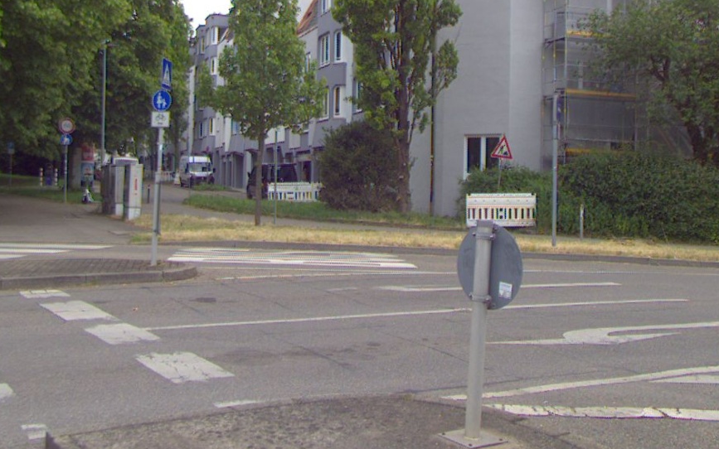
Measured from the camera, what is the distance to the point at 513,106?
30.0 m

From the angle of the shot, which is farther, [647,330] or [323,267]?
[323,267]

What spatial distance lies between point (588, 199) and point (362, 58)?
8002 millimetres

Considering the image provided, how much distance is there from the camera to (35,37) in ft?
61.9

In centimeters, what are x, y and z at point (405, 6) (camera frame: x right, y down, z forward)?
(143, -648, 2502)

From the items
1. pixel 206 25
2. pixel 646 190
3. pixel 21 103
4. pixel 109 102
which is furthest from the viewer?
pixel 206 25

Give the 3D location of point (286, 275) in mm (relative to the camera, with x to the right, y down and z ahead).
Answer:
(-917, 601, 10168)

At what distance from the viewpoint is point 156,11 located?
114ft

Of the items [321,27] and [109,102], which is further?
[321,27]

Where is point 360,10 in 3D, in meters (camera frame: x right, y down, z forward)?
(0.02, -6.42, 25.16)

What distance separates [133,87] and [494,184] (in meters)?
17.3

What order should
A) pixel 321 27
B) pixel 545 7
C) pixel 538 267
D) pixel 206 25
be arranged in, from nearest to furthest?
pixel 538 267
pixel 545 7
pixel 321 27
pixel 206 25

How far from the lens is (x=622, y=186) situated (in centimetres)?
2449

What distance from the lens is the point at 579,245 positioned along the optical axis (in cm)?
1618

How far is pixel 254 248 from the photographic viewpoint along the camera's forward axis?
13.0 m

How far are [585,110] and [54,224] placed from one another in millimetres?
20955

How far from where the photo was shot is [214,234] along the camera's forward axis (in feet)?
50.5

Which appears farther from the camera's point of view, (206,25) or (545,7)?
(206,25)

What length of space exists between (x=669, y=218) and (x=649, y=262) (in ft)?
36.7

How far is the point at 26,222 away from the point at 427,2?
13.9m

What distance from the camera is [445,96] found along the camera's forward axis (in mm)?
30726

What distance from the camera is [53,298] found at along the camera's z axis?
25.5ft

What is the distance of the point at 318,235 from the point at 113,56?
22.2m
